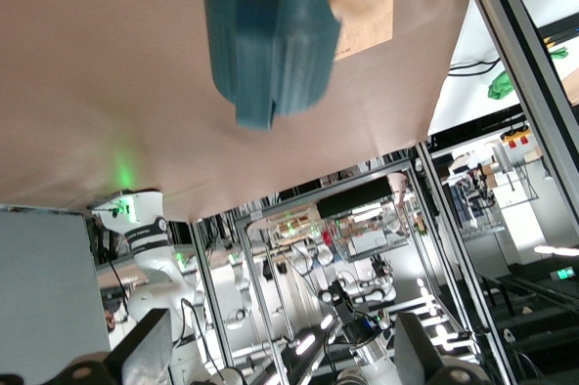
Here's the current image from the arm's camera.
How far ahead of the fingertips is the cup seen at (271, 33), measured along the gripper's pointing direction in centimetres? No need to be exact. 2 centimeters.
Operator question: how far should I jog the arm left/right and up/down to center on the cup seen at (271, 33) in centimetres? No need to be exact. Left by 1 centimeter and up by 13 centimeters.
